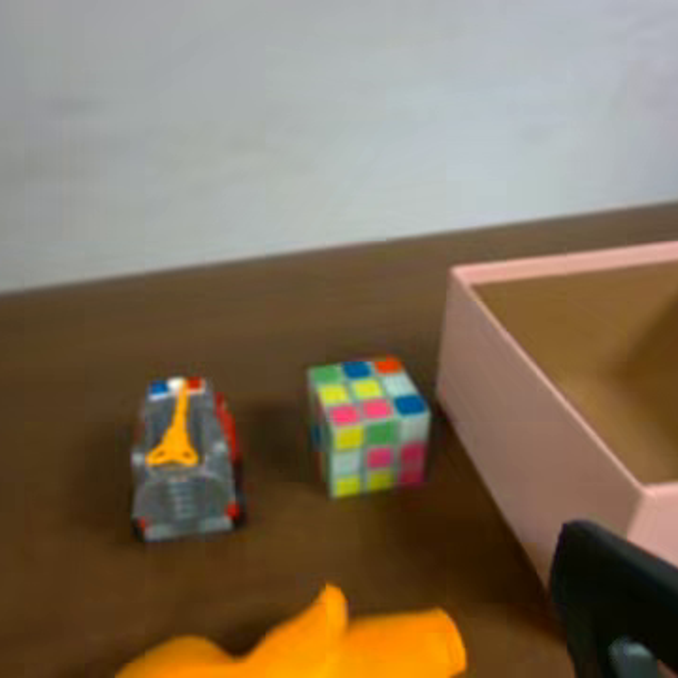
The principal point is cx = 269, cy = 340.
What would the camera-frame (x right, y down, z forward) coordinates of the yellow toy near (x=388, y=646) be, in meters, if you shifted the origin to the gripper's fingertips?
[0.047, 0.082, 0.134]
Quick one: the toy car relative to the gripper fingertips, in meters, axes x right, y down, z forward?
[-0.039, 0.042, 0.210]
